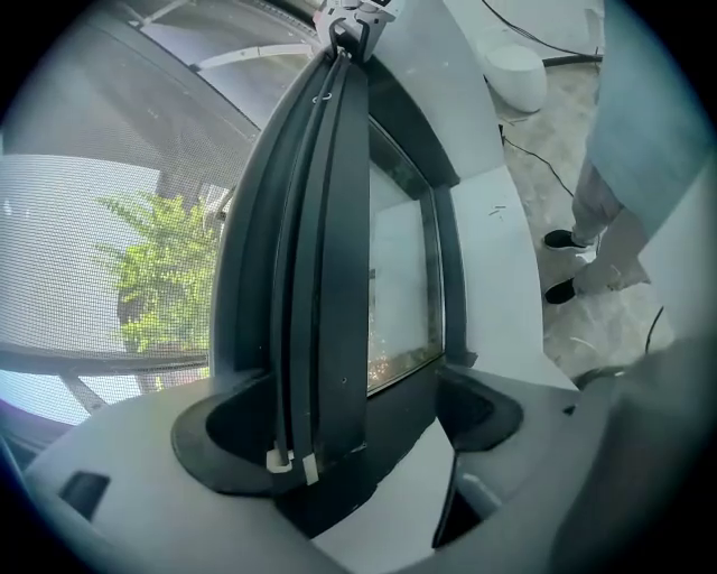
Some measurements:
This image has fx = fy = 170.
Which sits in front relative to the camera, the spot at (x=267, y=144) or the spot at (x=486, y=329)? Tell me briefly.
I'd say the spot at (x=267, y=144).
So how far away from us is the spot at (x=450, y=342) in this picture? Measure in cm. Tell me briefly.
About 57.2 centimeters from the camera.
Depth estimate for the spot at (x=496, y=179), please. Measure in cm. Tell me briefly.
Close to 55.1 centimeters.
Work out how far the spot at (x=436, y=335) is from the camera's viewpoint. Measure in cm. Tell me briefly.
It's roughly 55.3 centimeters from the lens.
